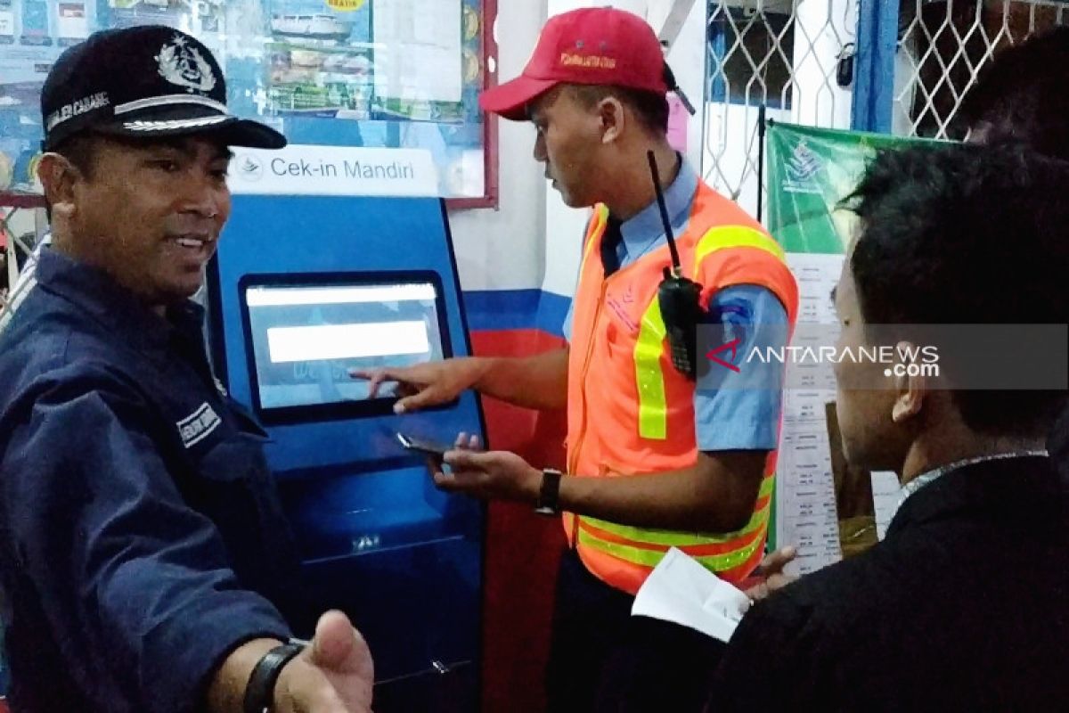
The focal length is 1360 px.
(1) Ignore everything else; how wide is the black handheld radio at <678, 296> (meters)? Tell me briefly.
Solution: It's about 0.05 m across.
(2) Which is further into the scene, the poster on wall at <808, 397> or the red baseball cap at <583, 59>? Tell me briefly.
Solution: I'd go with the poster on wall.
